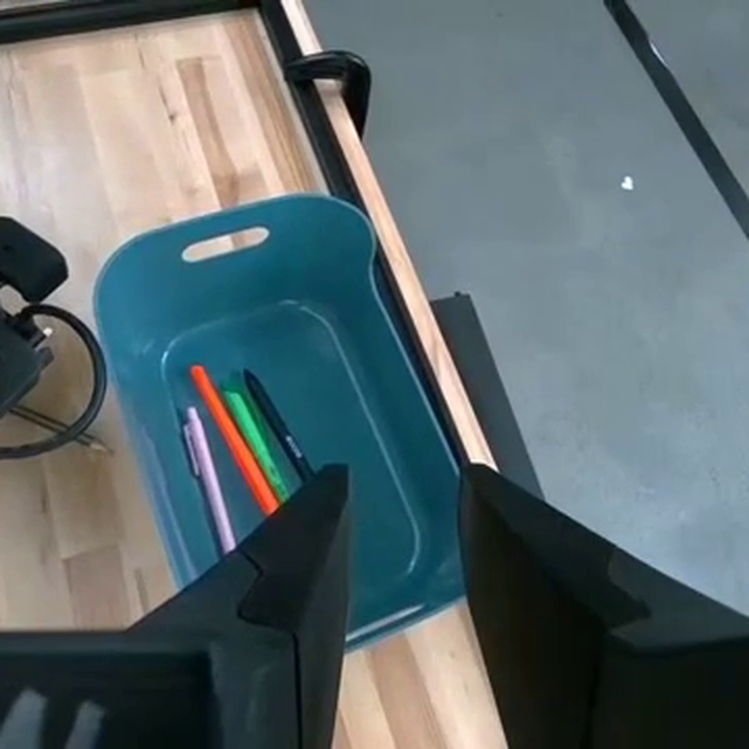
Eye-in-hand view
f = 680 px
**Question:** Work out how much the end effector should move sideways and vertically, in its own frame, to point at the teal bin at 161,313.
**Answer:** 14.8 centimeters left; 7.2 centimeters down

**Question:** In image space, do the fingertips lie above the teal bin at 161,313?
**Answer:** no

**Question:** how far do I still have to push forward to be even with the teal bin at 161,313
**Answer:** 38.1 centimeters

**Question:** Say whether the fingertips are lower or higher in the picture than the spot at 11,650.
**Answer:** higher

